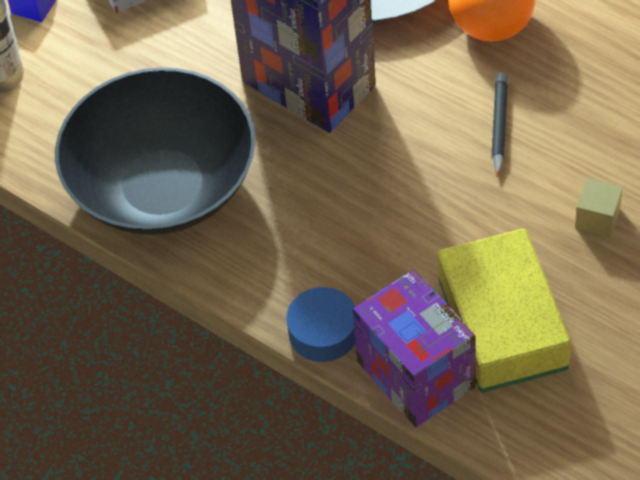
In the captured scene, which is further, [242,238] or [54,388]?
[54,388]

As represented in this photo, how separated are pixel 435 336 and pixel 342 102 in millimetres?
279

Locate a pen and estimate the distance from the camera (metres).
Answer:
(499, 120), 1.763 metres

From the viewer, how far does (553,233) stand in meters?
1.709

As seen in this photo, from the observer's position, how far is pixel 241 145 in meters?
1.737

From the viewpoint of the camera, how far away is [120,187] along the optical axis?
175.5 centimetres

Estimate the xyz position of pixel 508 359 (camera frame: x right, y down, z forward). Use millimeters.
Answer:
(141, 90, 1599)

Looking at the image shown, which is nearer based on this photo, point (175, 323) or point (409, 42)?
point (409, 42)

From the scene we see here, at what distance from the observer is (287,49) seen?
1724 mm

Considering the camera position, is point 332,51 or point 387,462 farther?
point 387,462

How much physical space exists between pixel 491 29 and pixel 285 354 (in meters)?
0.340

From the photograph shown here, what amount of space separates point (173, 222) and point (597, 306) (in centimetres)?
33.9

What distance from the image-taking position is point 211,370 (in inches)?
98.93

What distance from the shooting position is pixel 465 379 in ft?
5.283

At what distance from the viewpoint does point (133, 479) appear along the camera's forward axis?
243.6cm

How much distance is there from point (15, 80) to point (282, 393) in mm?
769

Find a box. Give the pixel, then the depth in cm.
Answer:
(415, 348), 156.6 cm

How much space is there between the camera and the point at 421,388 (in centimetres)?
157.4

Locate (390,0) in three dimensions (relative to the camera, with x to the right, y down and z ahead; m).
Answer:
(0.061, -0.208, 1.847)
